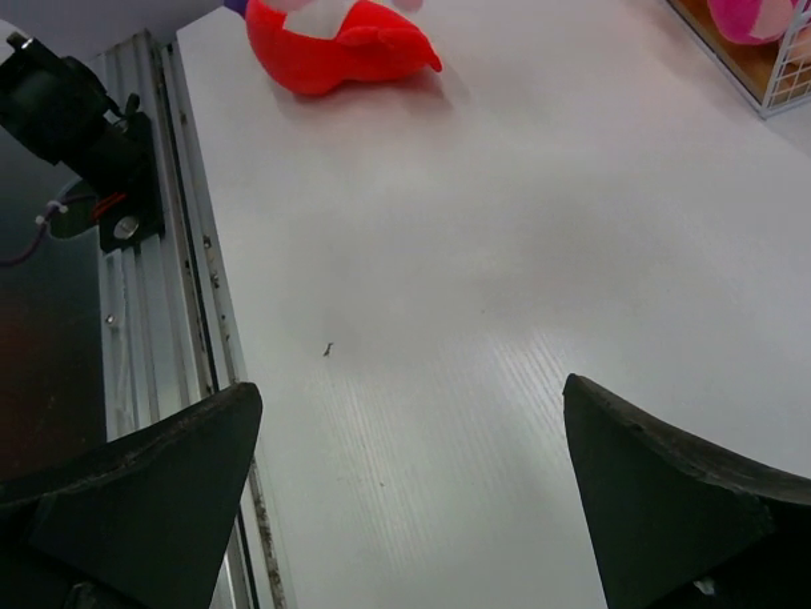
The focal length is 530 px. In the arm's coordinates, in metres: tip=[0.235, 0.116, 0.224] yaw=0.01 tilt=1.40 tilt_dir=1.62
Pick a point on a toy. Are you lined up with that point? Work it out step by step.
Toy: pixel (377, 47)
Where the gripper would land, going straight down: (504, 514)
Gap right in the image: about -0.076 m
Gap up in the image: about 0.403 m
Image right, in the arm's axes = (cos(yaw), sin(yaw)) = (cos(0.01), sin(0.01)) = (1.000, 0.010)
Image up, in the arm's axes = (-sin(yaw), cos(yaw)) = (-0.010, 1.000)
Move = gap right * image right + gap up * image up = -0.076 * (1.000, 0.010) + 0.403 * (-0.010, 1.000) = (-0.080, 0.402) m
Goal = tip + move = (0.235, 0.116) + (-0.080, 0.402) = (0.155, 0.518) m
Length of the move = sqrt((-0.080)^2 + 0.402^2) = 0.410 m
Lined up (within 0.02 m)? 0.410 >= 0.02, so no
